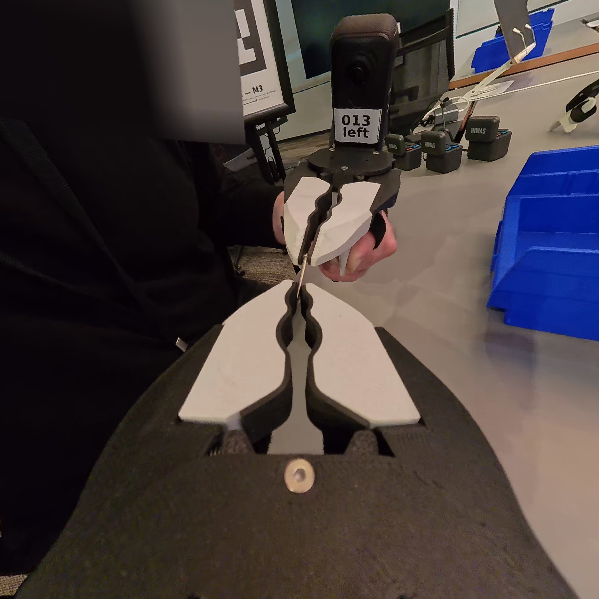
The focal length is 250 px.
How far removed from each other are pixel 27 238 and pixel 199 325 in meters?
0.16

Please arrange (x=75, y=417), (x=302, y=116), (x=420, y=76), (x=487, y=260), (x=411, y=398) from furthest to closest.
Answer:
1. (x=302, y=116)
2. (x=420, y=76)
3. (x=487, y=260)
4. (x=75, y=417)
5. (x=411, y=398)

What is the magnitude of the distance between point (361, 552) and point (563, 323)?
298mm

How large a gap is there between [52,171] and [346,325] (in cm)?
23.1

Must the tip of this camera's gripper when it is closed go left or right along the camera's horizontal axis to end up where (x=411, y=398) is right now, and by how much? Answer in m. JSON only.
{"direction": "right", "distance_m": 0.031}

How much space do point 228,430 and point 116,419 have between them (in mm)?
230

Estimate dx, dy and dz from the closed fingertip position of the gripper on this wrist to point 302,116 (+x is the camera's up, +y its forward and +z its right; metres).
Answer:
(3.542, 4.739, 0.064)

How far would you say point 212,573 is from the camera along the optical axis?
0.127 ft

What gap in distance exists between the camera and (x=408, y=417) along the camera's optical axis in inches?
2.56

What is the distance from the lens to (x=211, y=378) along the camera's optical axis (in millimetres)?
74

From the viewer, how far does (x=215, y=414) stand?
6.5cm

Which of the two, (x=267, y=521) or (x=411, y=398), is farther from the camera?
(x=411, y=398)

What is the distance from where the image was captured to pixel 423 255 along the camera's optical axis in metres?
0.38

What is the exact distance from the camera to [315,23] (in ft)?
9.63

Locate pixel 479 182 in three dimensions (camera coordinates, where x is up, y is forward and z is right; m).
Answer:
(0.238, 0.514, 0.368)

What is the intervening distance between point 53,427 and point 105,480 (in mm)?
215

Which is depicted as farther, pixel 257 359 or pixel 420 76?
pixel 420 76

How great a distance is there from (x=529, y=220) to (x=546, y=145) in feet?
1.32

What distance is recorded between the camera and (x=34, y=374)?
181mm

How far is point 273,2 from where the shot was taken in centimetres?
51.1

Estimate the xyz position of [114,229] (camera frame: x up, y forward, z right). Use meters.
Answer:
(0.062, 0.222, -0.164)

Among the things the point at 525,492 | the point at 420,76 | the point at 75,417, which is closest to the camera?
the point at 525,492

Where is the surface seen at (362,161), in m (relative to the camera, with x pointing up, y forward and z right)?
(0.117, 0.214, 0.053)

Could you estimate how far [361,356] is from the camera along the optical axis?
8.3 centimetres

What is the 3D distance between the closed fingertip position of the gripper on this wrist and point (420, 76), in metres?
2.28

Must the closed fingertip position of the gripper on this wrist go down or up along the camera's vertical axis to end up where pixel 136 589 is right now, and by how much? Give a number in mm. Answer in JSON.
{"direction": "down", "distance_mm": 51}

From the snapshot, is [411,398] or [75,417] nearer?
[411,398]
